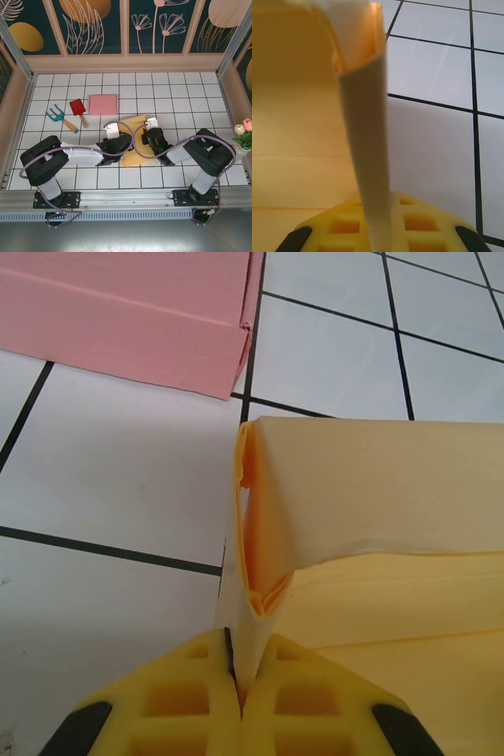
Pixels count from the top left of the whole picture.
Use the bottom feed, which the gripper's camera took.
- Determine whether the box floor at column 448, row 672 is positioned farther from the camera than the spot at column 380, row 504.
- Yes.
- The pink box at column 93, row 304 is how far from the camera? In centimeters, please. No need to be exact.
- 18 cm.
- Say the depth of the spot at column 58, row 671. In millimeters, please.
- 136 mm.
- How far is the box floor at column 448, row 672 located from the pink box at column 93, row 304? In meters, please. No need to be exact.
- 0.21 m.
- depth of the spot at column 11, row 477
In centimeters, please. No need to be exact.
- 17 cm.
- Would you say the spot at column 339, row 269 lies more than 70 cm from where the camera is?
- No.
